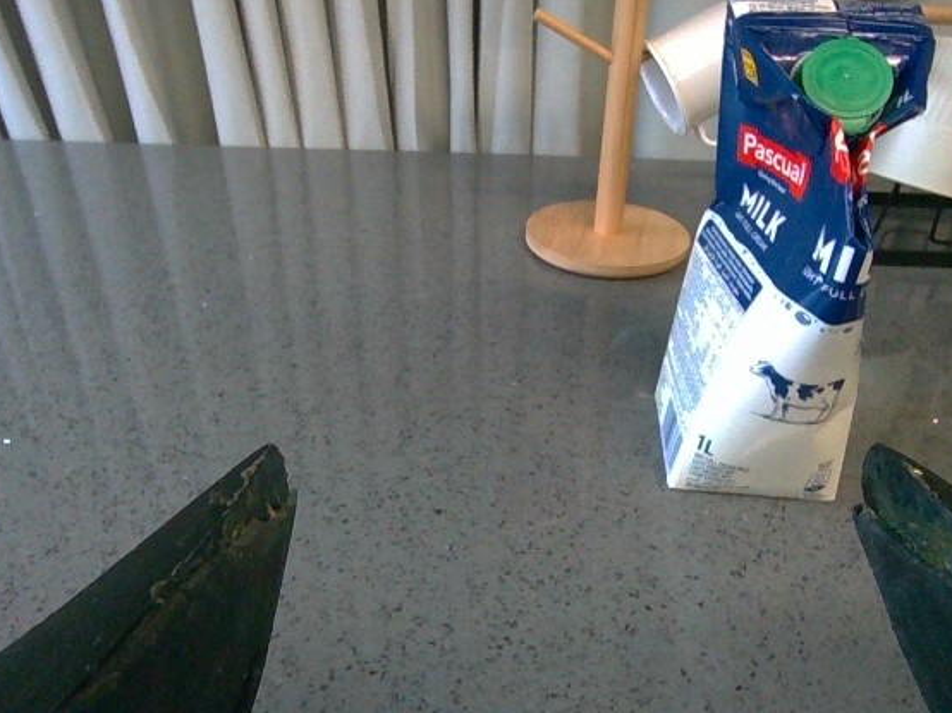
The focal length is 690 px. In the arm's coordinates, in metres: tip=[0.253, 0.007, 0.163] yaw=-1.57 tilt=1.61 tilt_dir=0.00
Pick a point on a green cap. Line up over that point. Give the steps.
Green cap: pixel (848, 78)
Where the gripper would land: below the image
Error right in the image ≈ 0.108 m
Error up in the image ≈ 0.159 m
Image right, in the arm's axes = (cos(yaw), sin(yaw)) = (cos(-1.57), sin(-1.57)) = (0.001, -1.000)
Image up, in the arm's axes = (-sin(yaw), cos(yaw)) = (1.000, 0.001)
Move = error right × image right + error up × image up = 0.108 × (0.001, -1.000) + 0.159 × (1.000, 0.001) = (0.159, -0.108) m
New position = tip + move = (0.253, 0.007) + (0.159, -0.108) = (0.412, -0.101) m
Distance to move = √(0.159² + (-0.108)²) = 0.192 m
Lined up already (within 0.02 m)? 0.192 ≥ 0.02, so no
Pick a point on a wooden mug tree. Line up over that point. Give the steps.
Wooden mug tree: pixel (607, 236)
Where the gripper would land: below the image
Error right in the image ≈ 0.079 m
Error up in the image ≈ 0.410 m
Image right, in the arm's axes = (cos(yaw), sin(yaw)) = (cos(-1.57), sin(-1.57)) = (0.001, -1.000)
Image up, in the arm's axes = (-sin(yaw), cos(yaw)) = (1.000, 0.001)
Move = error right × image right + error up × image up = 0.079 × (0.001, -1.000) + 0.410 × (1.000, 0.001) = (0.410, -0.079) m
New position = tip + move = (0.253, 0.007) + (0.410, -0.079) = (0.663, -0.072) m
Distance to move = √(0.410² + (-0.079)²) = 0.418 m
Lined up already (within 0.02 m)? 0.418 ≥ 0.02, so no
